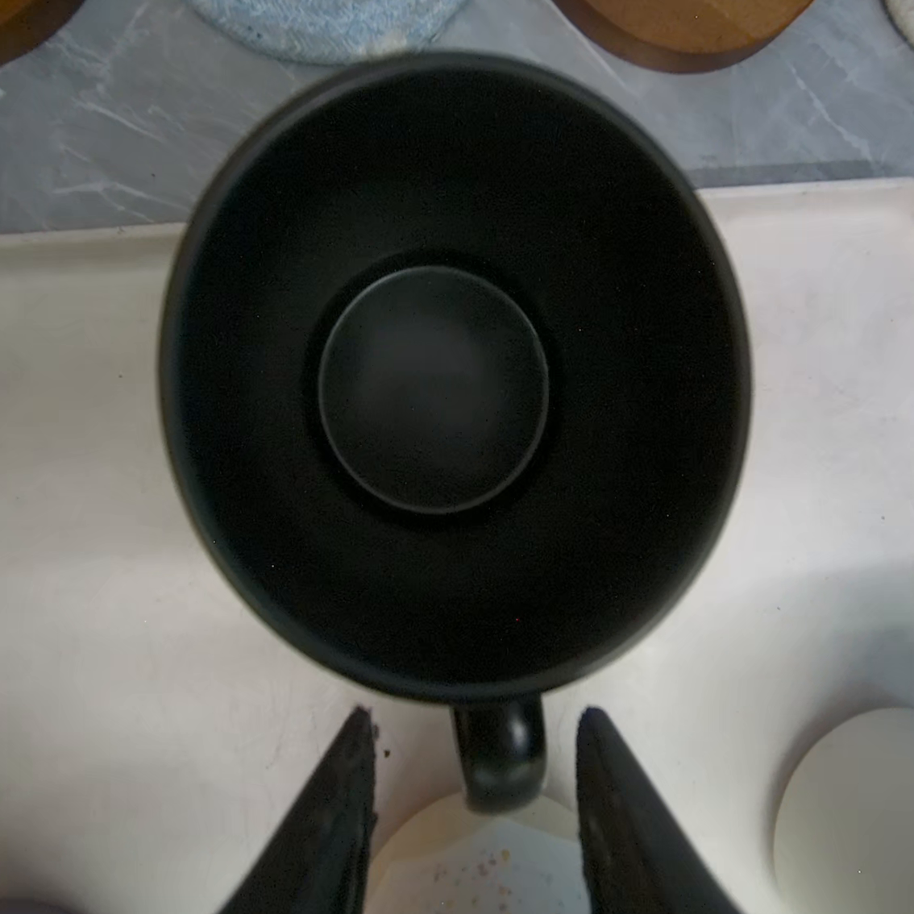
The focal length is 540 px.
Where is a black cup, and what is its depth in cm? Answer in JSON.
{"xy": [457, 352], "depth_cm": 16.4}
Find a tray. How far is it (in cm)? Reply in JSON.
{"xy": [16, 712], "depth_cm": 15.6}
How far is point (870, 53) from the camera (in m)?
0.186
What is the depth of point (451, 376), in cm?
16.5
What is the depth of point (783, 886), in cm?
18.2
